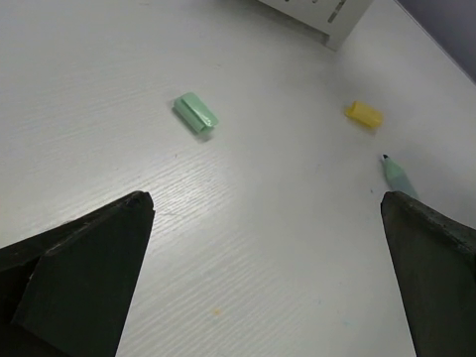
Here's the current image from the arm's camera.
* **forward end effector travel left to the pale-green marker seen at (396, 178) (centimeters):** 17.2
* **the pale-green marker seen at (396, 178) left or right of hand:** right
